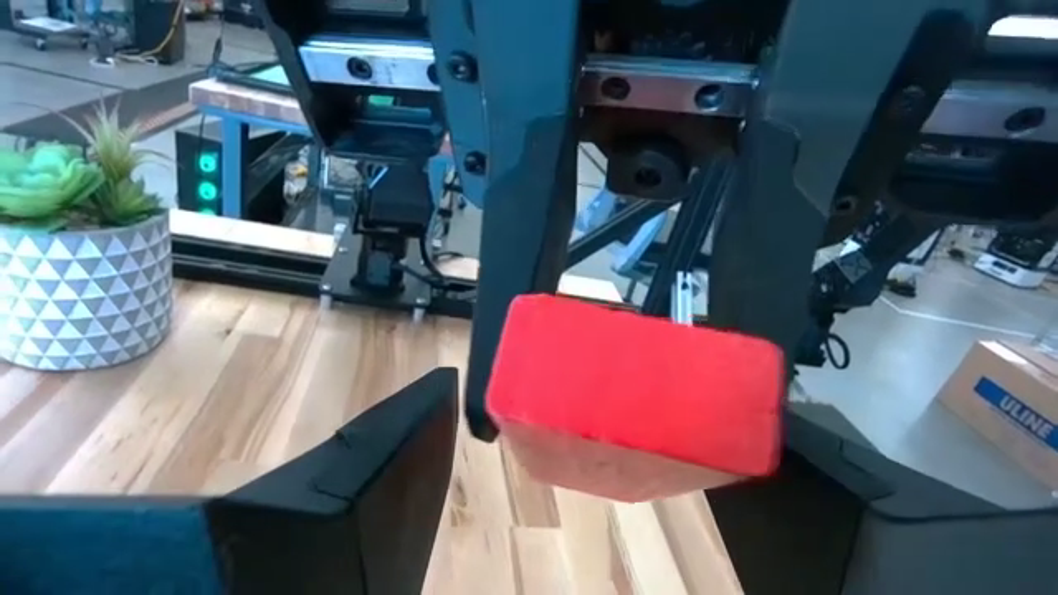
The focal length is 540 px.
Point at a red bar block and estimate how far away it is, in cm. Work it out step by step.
Pixel: (633, 404)
Edges: (492, 378), (780, 438)
Size in pixels = √((780 − 492)² + (438 − 378)²) = 294 px
Real size ≈ 3.1 cm
Depth = focal length × real size ÷ size in pixels = 540 × 3.1 ÷ 294 = 5.7 cm
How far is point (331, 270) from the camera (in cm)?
65.1
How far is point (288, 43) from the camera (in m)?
0.12
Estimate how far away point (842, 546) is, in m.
0.06
